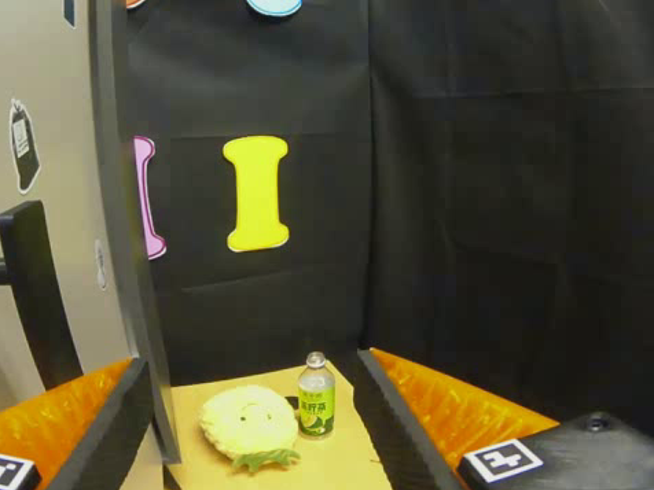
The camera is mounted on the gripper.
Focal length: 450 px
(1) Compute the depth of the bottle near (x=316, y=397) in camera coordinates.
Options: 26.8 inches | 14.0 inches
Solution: 26.8 inches
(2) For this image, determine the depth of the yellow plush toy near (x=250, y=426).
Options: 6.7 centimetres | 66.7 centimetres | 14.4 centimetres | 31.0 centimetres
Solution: 66.7 centimetres
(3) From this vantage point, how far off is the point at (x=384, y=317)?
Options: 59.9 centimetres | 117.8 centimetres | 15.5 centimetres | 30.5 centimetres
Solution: 117.8 centimetres
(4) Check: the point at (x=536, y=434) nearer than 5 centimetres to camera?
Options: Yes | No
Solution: No
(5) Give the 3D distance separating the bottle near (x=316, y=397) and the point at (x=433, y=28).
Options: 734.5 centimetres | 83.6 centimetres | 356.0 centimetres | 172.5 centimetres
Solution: 83.6 centimetres
